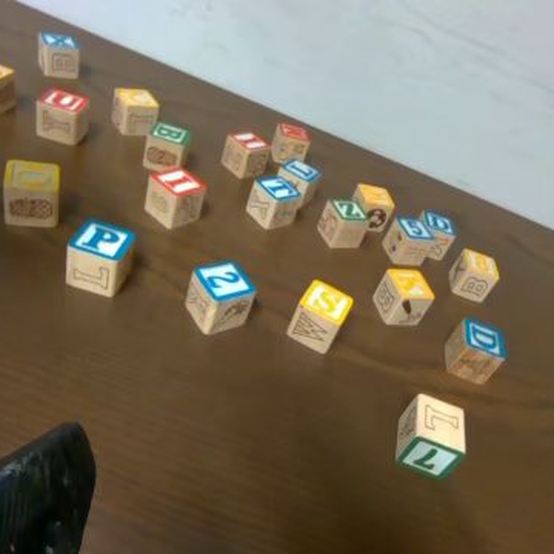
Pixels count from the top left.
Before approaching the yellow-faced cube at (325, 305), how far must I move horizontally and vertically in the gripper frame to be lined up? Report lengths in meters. Left by 0.006 m, down by 0.079 m
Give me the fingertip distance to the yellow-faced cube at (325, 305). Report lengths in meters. ~0.224 m
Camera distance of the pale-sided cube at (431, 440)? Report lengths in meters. ~0.269 m
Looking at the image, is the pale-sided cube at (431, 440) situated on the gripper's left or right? Right
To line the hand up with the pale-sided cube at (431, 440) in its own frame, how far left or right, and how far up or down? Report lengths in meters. Right by 0.053 m, down by 0.122 m
